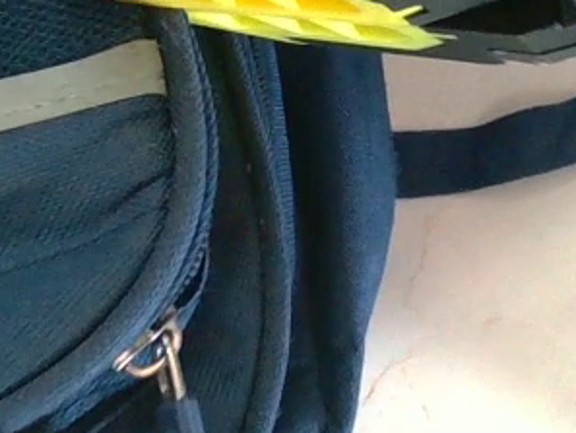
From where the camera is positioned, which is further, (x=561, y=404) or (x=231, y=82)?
(x=561, y=404)

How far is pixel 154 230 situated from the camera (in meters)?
0.112

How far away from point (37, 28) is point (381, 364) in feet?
0.557

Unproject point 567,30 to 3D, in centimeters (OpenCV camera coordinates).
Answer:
(3.2, -2.1, 8.7)

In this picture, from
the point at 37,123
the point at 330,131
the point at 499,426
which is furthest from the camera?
the point at 499,426

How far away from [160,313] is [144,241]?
1.1cm

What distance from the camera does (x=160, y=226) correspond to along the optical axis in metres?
0.112

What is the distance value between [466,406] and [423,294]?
0.133ft

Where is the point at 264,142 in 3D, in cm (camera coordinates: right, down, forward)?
(-0.4, -1.3, 13.7)

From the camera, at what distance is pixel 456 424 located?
0.830 ft

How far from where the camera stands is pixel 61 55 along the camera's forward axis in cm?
11.7

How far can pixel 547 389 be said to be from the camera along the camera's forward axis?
262 mm

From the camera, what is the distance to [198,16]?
0.117 m

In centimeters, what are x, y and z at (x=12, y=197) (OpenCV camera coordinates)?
(-4.0, -0.3, 11.0)

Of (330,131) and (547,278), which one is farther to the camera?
(547,278)

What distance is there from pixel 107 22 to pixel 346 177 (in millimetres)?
65

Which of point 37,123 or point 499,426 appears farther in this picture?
point 499,426

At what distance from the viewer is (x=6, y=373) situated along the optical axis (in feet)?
0.349

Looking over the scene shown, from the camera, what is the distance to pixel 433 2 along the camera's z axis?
0.086 meters

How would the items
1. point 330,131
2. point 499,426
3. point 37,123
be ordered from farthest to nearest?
point 499,426 > point 330,131 > point 37,123

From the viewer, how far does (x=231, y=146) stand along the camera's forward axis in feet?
0.451

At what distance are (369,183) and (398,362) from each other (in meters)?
0.100

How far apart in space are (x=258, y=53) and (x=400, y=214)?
0.430 feet
